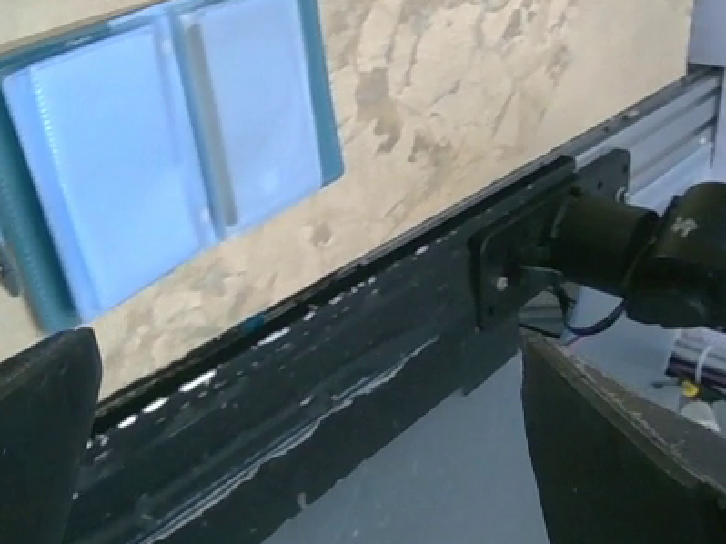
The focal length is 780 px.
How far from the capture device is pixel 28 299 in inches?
11.14

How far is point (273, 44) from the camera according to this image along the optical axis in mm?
320

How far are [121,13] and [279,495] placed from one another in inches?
10.06

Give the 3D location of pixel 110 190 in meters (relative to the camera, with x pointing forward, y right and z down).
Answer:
(0.280, -0.092, -0.030)

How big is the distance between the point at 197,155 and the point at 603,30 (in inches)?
14.18

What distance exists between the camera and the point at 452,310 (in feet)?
1.614

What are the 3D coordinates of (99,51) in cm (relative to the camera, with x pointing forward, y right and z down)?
(26.1, -9.1, -7.5)

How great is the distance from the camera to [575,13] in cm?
51.2

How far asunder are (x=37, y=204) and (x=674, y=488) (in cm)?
23.7

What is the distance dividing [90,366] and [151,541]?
24.1cm

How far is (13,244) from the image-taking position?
0.267m

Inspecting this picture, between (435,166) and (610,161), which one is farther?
(610,161)

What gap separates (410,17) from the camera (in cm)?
39.2

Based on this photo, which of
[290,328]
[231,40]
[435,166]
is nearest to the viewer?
[231,40]

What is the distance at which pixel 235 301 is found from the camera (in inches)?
14.26

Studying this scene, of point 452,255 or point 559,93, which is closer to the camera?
point 452,255

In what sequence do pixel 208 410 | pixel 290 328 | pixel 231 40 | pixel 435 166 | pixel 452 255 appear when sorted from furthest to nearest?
pixel 452 255 → pixel 435 166 → pixel 290 328 → pixel 208 410 → pixel 231 40

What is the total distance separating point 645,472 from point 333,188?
308 millimetres

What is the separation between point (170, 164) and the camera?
0.973ft

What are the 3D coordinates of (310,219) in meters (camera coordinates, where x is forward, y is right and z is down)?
(0.382, -0.026, -0.026)

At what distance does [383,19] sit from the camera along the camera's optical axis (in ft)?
1.241

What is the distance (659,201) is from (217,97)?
0.504m

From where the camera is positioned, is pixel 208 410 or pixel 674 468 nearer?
pixel 674 468
